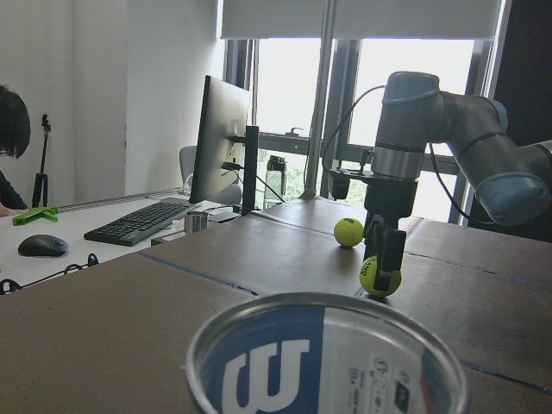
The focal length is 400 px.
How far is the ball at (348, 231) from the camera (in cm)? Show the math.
Physical size ≈ 6.2 cm
Edges: (348, 217), (348, 246)
Apparent size = 246 - 217 = 29 px
Distance = focal length * physical size / apparent size = 400 * 6.2 / 29 = 85.5 cm
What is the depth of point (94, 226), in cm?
118.5
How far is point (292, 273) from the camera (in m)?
0.719
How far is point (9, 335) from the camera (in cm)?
45.8
